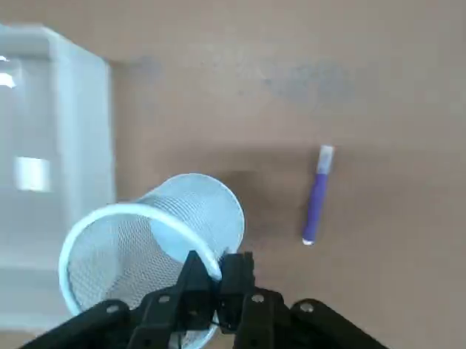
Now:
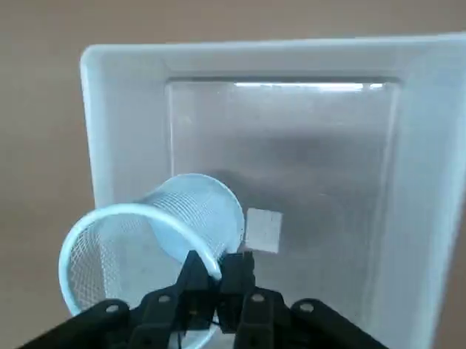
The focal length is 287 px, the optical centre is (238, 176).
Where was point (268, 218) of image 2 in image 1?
[34, 165]
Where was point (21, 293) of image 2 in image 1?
out of view
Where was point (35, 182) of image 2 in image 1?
out of view
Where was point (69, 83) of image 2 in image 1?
out of view
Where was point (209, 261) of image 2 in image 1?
moved
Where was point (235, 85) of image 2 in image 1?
out of view
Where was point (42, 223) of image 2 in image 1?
out of view
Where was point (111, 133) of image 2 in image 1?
out of view
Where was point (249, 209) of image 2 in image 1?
[19, 158]
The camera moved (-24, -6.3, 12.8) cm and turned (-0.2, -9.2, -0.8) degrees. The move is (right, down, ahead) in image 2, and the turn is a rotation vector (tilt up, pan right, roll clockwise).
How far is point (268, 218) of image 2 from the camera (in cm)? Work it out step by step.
Match in image 1: (34, 165)
Lens distortion: small
With the camera's turn undone = (34, 165) rotated by (0.2, 9.2, 0.8) degrees = (97, 163)
Parallax in x = 97 - 268 = -171 px
Pixels from centre = 97 - 238 = -141 px
Depth = (focal length · move right - pixels from centre · move ahead) / parallax = (287 · (-24) - (-141) · 12.8) / (-171) = (-6888 - (-1804.8)) / (-171) = -5083.2 / (-171) = 29.7 cm
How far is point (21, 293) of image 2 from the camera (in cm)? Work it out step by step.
Match in image 1: out of view, so can't triangulate
Depth ≈ 40.4 cm
